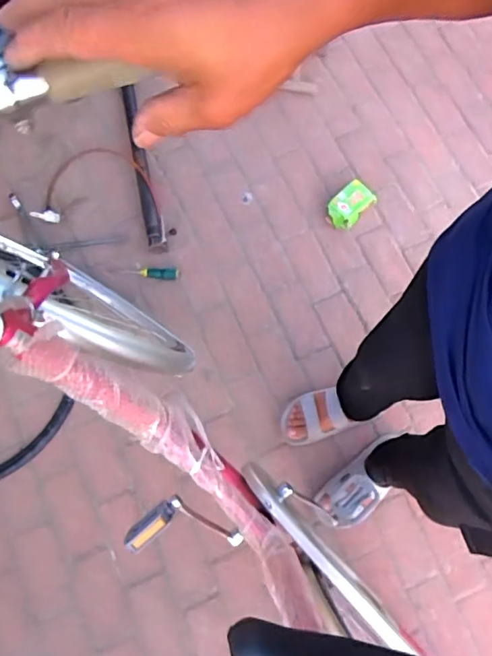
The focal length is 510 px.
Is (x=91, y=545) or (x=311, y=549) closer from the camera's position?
(x=311, y=549)

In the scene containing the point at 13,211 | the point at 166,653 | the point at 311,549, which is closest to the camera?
the point at 311,549

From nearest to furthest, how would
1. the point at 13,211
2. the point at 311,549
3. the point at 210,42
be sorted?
the point at 210,42
the point at 311,549
the point at 13,211

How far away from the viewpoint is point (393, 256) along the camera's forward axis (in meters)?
1.348

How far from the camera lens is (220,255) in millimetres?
1340

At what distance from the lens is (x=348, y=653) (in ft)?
1.612

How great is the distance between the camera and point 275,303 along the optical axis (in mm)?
1321

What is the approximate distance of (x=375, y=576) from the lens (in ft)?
3.765

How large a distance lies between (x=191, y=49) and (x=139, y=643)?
122.5 cm

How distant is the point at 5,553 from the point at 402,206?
51.47 inches

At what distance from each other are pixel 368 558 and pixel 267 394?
1.471ft

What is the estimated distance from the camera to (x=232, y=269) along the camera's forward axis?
1334mm

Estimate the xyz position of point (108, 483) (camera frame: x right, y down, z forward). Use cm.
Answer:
(-32.8, 37.1, 121.0)

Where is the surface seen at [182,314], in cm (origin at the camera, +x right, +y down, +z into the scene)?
(-15.9, -3.3, 127.7)

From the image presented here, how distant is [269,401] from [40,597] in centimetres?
68.0

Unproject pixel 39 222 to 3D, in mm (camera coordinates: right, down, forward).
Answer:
(-558, -285, 1368)

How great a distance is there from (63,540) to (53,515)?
61mm

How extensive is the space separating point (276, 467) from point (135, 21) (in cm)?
110.5

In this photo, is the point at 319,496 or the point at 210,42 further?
the point at 319,496

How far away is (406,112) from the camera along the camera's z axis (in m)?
1.497

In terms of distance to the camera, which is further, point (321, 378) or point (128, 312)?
point (321, 378)

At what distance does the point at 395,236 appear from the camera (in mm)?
1351

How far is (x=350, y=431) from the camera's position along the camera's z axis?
1.253 m
